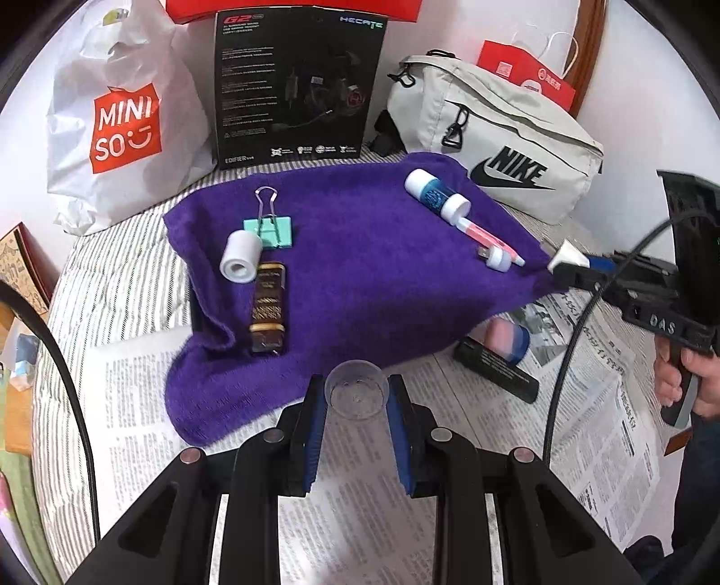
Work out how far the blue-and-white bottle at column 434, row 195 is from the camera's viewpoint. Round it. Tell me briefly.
Depth: 11 inches.

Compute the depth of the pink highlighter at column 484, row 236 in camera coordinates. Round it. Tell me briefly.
Close to 11 inches.

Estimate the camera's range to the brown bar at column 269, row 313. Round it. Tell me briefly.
Somewhere near 7 inches.

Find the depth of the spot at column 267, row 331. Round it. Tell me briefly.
The camera is 7 inches from the spot at column 267, row 331.

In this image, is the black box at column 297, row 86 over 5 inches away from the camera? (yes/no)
Yes.

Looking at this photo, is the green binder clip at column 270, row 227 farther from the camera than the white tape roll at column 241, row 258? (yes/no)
Yes.

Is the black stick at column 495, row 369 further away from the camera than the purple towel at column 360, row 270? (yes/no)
No.

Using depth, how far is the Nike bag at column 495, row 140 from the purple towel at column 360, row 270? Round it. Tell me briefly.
About 11 inches, straight-line.

